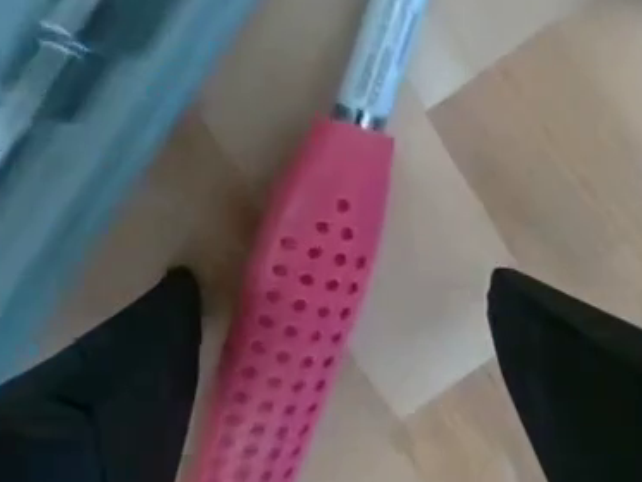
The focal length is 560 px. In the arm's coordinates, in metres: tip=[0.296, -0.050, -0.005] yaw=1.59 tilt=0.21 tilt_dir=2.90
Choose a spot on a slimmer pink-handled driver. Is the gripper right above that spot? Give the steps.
Slimmer pink-handled driver: at (314, 255)
Going straight down, the gripper lands at: (357, 310)
Gap right in the picture ≈ -0.008 m
Gap up in the picture ≈ 0.011 m
Picture right, in the arm's axes = (cos(yaw), sin(yaw)) = (cos(1.59), sin(1.59)) = (-0.019, 1.000)
Picture up, in the arm's axes = (-sin(yaw), cos(yaw)) = (-1.000, -0.019)
Move = gap right × picture right + gap up × picture up = -0.008 × (-0.019, 1.000) + 0.011 × (-1.000, -0.019) = (-0.011, -0.008) m
Target = tip + move = (0.296, -0.050) + (-0.011, -0.008) = (0.285, -0.058) m
Distance to move = √((-0.011)² + (-0.008)²) = 0.014 m
Lined up (within 0.02 m)? 0.014 < 0.02, so yes
